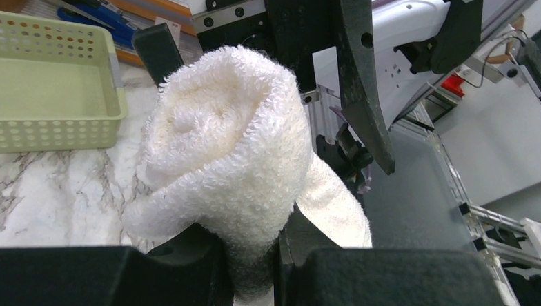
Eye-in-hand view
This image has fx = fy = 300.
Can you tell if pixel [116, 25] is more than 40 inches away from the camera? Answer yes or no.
No
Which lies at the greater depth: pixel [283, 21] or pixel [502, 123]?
Pixel [502, 123]
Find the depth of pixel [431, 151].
About 39.7 inches
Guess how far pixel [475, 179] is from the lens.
About 88.3 inches
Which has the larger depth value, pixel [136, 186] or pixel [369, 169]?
Pixel [369, 169]
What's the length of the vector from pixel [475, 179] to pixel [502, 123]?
About 18.0 inches
